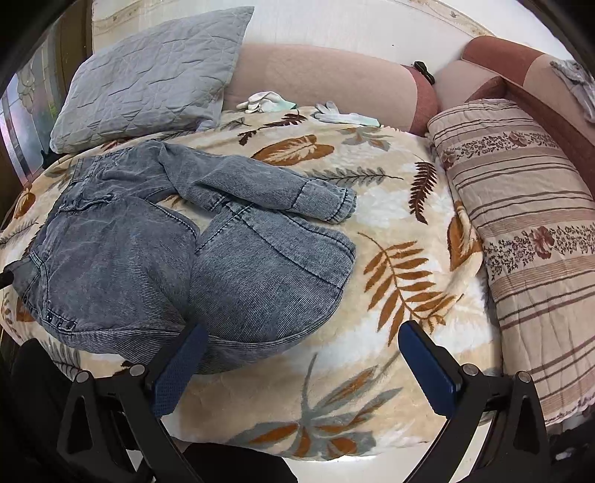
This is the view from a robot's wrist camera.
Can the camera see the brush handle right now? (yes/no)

No.

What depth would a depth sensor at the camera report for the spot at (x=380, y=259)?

26.9 cm.

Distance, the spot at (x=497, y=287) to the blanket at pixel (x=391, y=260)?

16.5 cm.

